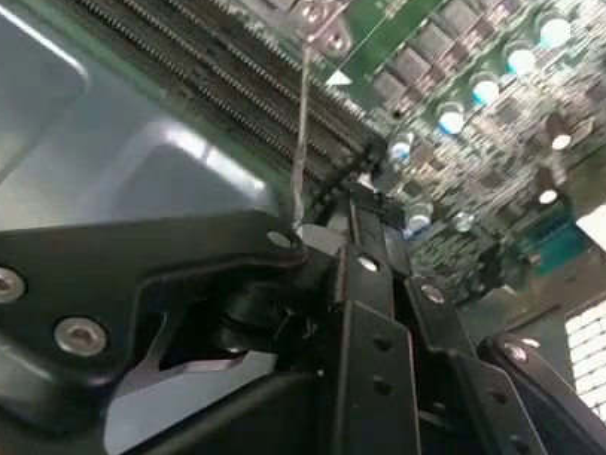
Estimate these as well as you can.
The surface at (490, 144) has a depth from the camera of 205 mm.
The surface at (130, 235) has a depth from the camera of 91 mm.
The surface at (259, 168) has a depth from the camera of 231 mm.
The surface at (115, 302) has a depth from the camera of 77 mm.
The surface at (481, 57) has a depth from the camera of 187 mm.
The surface at (565, 365) has a depth from the camera of 189 mm.
In camera coordinates, the surface at (419, 370) has a depth of 104 mm.
